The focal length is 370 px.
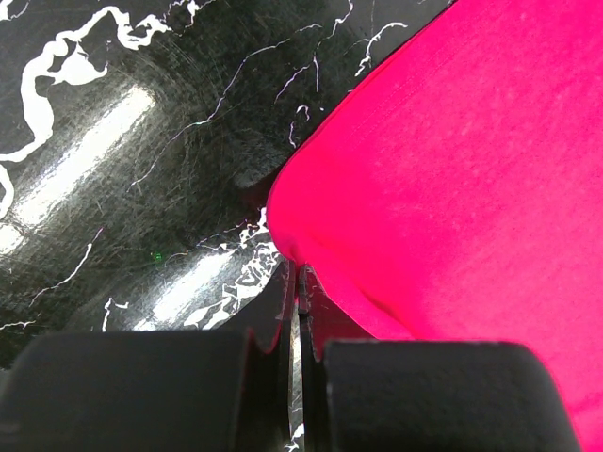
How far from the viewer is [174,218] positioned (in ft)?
0.637

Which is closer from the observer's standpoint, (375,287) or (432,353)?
(432,353)

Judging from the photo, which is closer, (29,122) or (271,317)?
(271,317)

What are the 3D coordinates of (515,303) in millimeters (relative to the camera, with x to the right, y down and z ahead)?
(165, 58, 282)

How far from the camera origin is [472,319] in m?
0.274

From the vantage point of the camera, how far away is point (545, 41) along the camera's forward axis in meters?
0.224

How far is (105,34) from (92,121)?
0.040 m

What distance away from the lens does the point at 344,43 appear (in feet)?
0.645

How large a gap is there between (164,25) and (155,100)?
3.4 centimetres

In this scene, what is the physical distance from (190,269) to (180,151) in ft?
0.211

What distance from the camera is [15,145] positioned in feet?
0.546

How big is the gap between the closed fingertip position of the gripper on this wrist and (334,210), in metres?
0.075

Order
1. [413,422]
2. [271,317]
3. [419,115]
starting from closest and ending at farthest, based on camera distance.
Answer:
1. [413,422]
2. [271,317]
3. [419,115]

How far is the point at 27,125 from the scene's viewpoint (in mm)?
166

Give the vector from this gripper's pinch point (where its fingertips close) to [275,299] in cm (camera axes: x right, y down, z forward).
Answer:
(-0.6, 0.1, -4.6)

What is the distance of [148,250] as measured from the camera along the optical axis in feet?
0.637

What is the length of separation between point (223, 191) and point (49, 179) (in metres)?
0.082

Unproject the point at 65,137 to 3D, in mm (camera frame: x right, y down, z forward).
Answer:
(-112, -43, 171)

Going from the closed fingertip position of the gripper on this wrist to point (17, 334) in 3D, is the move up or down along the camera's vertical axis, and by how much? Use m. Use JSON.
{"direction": "down", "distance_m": 0.035}

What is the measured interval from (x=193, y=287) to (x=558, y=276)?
27.6 cm

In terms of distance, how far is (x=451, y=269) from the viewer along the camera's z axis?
0.843 feet

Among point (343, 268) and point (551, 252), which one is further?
point (551, 252)

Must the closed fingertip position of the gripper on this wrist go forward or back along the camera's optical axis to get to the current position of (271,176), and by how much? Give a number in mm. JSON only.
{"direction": "forward", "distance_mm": 54}

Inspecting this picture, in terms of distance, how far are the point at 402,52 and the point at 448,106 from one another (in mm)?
44

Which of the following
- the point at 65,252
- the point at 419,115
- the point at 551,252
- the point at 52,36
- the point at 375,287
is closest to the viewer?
the point at 52,36

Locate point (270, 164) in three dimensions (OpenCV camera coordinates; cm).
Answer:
(-1.8, -3.6, 20.1)

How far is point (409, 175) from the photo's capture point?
225 millimetres
